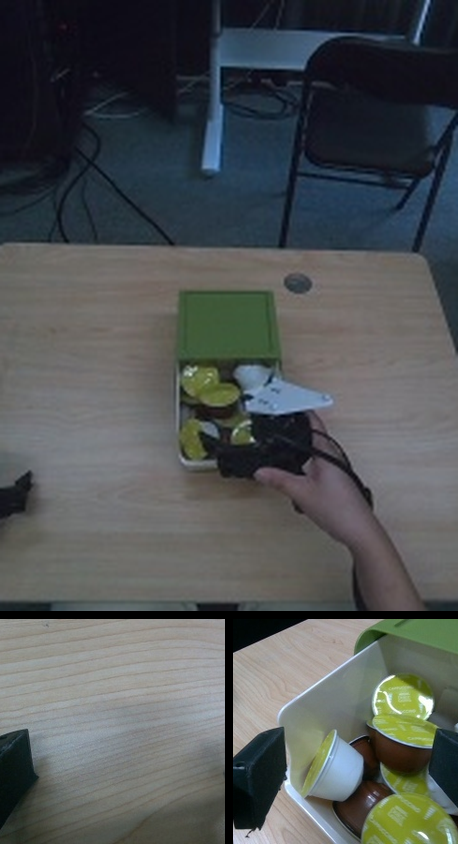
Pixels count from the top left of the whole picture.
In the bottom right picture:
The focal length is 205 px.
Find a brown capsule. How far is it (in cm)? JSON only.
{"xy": [402, 746], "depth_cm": 13.1}
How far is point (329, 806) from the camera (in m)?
0.149
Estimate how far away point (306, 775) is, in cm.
16.6
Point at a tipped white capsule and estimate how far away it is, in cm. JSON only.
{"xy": [339, 770], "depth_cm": 12.9}
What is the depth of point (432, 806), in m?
0.115
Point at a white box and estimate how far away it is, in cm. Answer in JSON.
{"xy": [327, 703], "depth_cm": 15.3}
